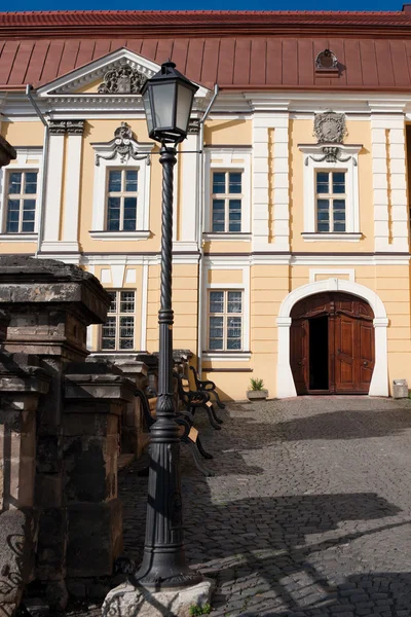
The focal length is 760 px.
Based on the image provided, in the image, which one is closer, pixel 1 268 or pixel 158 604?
pixel 158 604

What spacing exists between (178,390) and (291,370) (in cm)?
760

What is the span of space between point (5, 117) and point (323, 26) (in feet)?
31.6

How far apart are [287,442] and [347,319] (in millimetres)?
9010

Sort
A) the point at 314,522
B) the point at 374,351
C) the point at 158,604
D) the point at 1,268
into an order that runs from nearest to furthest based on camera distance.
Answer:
the point at 158,604
the point at 1,268
the point at 314,522
the point at 374,351

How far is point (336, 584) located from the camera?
16.6ft

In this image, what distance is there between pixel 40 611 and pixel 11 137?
1836 cm

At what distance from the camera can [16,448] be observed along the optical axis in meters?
4.91

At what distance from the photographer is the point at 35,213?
21062 mm

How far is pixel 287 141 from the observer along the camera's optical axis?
68.2 feet

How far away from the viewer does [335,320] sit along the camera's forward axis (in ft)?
66.6

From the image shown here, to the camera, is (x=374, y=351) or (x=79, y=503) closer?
(x=79, y=503)

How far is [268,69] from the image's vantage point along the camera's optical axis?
21.5 meters

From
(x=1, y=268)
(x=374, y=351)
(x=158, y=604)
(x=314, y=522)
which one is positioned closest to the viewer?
(x=158, y=604)

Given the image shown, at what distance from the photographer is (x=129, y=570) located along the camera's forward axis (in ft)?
17.2

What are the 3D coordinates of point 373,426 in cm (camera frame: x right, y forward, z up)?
(310, 1397, -217)

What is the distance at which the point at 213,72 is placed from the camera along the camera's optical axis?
70.9 feet

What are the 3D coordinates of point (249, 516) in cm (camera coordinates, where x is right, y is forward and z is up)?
(40, 699, -192)

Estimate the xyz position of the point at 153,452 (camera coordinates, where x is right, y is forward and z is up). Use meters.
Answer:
(-0.36, 5.18, -0.99)

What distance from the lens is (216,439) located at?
1222 cm

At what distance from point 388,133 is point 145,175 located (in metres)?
6.79

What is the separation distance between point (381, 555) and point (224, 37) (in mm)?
19552
